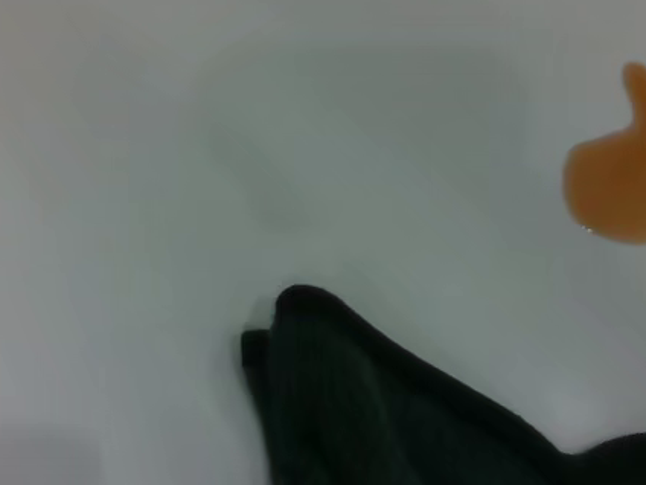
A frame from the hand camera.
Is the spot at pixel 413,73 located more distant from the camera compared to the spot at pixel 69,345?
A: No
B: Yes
B
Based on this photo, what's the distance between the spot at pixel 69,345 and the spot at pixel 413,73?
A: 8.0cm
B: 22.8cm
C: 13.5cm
C
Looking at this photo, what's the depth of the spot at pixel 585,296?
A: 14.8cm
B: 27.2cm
B
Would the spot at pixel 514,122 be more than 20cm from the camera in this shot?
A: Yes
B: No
A
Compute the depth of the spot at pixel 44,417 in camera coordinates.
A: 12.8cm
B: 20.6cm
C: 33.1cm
B
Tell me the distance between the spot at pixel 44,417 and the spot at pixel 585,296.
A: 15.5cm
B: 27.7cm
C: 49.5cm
A
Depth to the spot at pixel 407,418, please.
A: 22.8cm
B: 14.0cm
A
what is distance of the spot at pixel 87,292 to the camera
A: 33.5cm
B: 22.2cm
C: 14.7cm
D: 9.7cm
B
